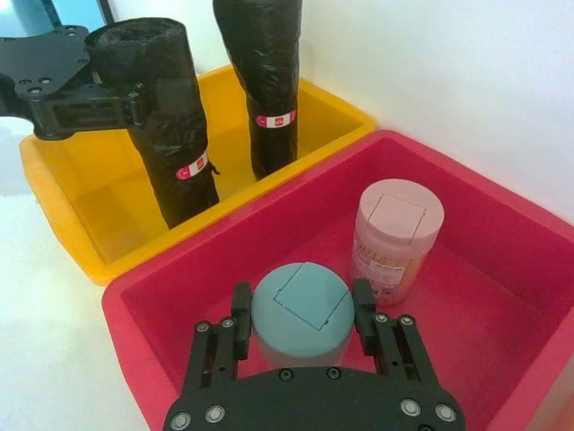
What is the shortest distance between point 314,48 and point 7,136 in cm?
34.8

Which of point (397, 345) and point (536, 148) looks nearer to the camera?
point (397, 345)

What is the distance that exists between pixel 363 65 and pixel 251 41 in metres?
0.100

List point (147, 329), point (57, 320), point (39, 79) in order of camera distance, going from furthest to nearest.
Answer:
point (57, 320) > point (147, 329) > point (39, 79)

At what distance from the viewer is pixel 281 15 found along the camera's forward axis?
22.1 centimetres

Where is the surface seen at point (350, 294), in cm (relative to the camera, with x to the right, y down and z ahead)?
(2.7, 3.5, 15.7)

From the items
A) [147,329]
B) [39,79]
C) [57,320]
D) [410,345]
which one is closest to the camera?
[410,345]

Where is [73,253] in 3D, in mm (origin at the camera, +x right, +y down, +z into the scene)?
(-125, 22, 204)

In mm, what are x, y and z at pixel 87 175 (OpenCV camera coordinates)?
(-186, -37, 323)

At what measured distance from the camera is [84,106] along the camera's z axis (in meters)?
0.168

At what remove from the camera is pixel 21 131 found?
0.392m

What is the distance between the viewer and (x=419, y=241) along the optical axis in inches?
7.65

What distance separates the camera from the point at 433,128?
26.2cm

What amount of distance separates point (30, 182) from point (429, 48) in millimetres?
287

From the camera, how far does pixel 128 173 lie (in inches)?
13.69

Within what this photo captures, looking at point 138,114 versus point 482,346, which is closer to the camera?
point 138,114

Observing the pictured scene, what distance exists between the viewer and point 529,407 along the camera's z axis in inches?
5.72

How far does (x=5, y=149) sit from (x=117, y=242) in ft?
0.655

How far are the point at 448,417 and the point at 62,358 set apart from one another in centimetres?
24.3

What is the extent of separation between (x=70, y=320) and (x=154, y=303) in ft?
0.297

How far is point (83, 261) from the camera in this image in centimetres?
19.9

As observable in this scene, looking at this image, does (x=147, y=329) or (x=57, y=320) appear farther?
(x=57, y=320)

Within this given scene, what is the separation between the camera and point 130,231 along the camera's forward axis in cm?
30.4
